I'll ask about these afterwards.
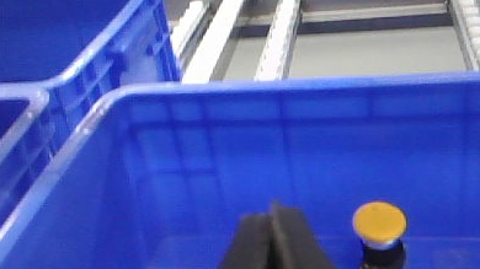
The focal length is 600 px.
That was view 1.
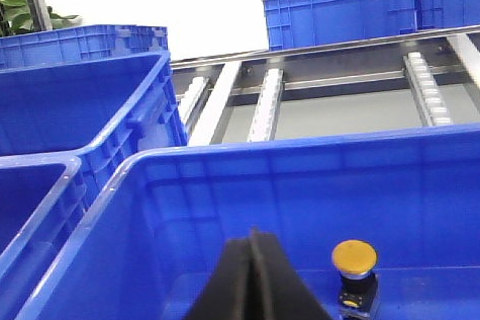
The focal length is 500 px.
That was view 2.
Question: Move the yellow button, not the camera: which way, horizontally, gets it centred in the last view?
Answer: left

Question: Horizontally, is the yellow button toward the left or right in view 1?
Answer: right

